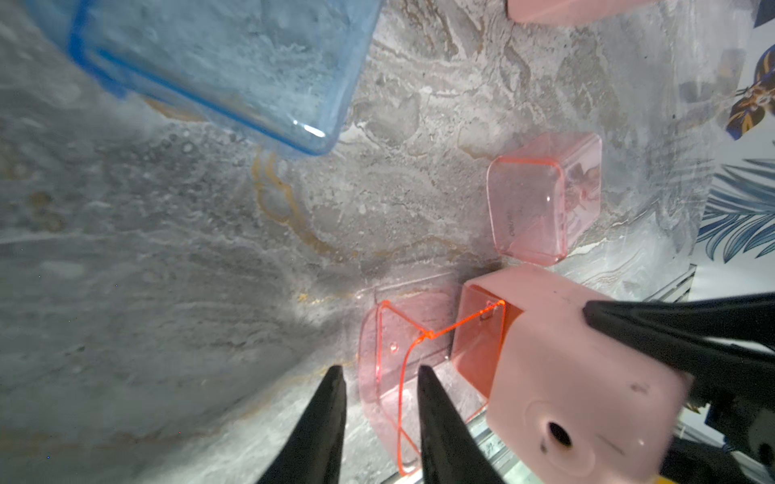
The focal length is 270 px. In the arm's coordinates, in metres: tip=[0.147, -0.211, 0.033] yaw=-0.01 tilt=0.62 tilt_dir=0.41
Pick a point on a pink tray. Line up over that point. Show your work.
Pink tray: at (389, 356)
Where the gripper would land: (350, 345)
Offset right in the image: about 0.020 m
Offset up in the image: about -0.014 m
Image right, in the arm's axes = (cos(yaw), sin(yaw)) = (cos(-0.01), sin(-0.01)) = (1.000, -0.010)
Image up, in the arm's axes = (-sin(yaw), cos(yaw)) = (0.010, 1.000)
Move = offset right * image right + offset up * image up = 0.020 * (1.000, -0.010) + (-0.014) * (0.010, 1.000) = (0.020, -0.014) m
New position = tip + move = (0.147, -0.211) + (0.020, -0.014) = (0.167, -0.225) m
Length of the move = sqrt(0.020^2 + (-0.014)^2) = 0.024 m
Lined up to begin with (within 0.02 m)? 0.024 >= 0.02, so no
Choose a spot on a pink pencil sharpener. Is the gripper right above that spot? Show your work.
Pink pencil sharpener: at (578, 377)
Where the gripper would land: (350, 345)
Offset right in the image: about 0.053 m
Offset up in the image: about 0.005 m (as if seen from straight overhead; perspective puts the point's pixel below the landing spot)
Image right, in the arm's axes = (cos(yaw), sin(yaw)) = (cos(-0.01), sin(-0.01)) = (1.000, -0.010)
Image up, in the arm's axes = (-sin(yaw), cos(yaw)) = (0.010, 1.000)
Move = offset right * image right + offset up * image up = 0.053 * (1.000, -0.010) + 0.005 * (0.010, 1.000) = (0.053, 0.004) m
New position = tip + move = (0.147, -0.211) + (0.053, 0.004) = (0.200, -0.207) m
Length of the move = sqrt(0.053^2 + 0.004^2) = 0.053 m
Lined up (within 0.02 m)? 0.053 >= 0.02, so no
